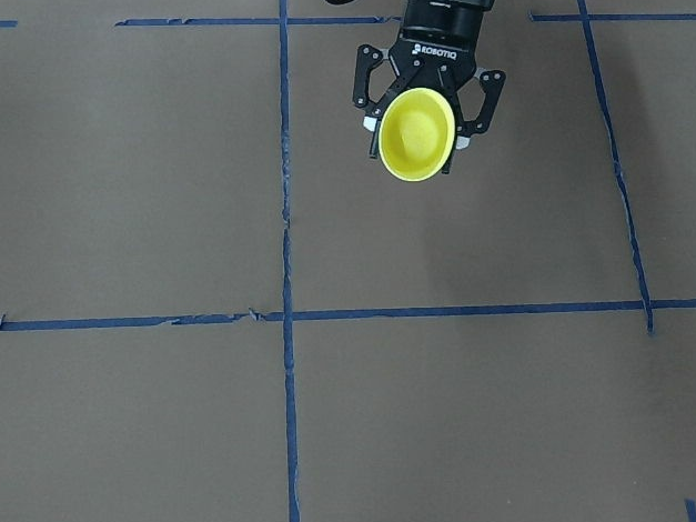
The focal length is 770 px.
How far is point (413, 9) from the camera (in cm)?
70.1
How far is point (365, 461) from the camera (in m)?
0.779
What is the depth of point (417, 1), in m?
0.697
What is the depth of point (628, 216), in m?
0.904
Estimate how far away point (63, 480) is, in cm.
75.6
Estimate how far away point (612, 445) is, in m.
0.793
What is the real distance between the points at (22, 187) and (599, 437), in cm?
69.3
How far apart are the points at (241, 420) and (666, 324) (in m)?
0.476
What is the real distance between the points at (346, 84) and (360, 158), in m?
0.105
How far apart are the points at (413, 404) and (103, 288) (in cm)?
35.8
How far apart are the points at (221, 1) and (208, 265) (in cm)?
37.1
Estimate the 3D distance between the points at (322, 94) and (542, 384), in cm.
42.9
